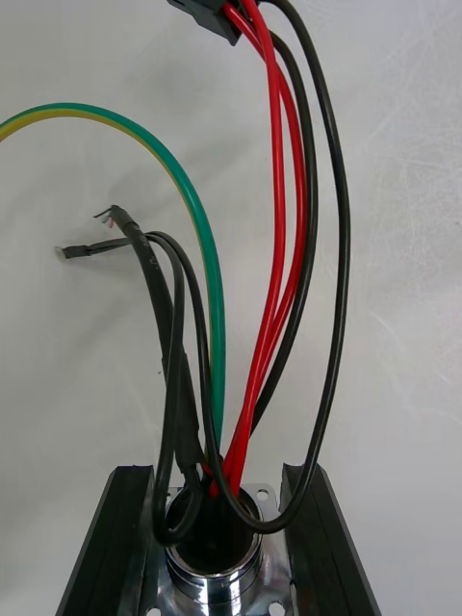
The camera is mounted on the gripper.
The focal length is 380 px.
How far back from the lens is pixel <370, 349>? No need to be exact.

About 0.15 meters

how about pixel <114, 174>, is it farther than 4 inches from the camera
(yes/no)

Yes

